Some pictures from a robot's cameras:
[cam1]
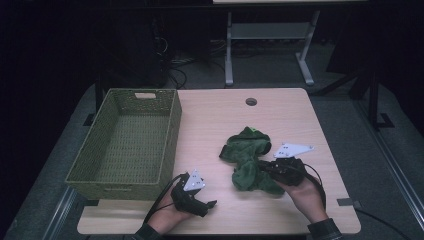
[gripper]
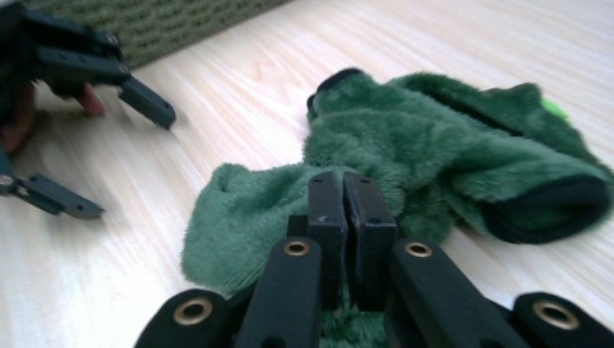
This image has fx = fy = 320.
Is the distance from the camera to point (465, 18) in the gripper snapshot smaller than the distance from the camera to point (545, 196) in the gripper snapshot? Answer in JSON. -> {"answer": false}
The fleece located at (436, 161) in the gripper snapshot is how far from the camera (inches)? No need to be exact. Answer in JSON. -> {"answer_in": 6}
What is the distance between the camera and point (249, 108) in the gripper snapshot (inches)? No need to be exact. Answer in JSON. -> {"answer_in": 10}
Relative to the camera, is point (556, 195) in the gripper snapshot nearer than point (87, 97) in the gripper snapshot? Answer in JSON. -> {"answer": true}
